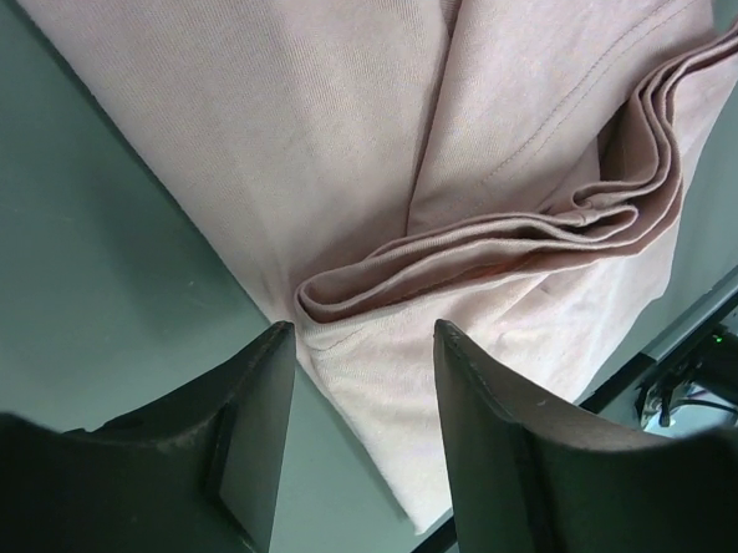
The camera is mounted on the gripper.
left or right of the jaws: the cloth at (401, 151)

Right.

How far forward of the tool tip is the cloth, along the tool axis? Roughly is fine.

0.05m.

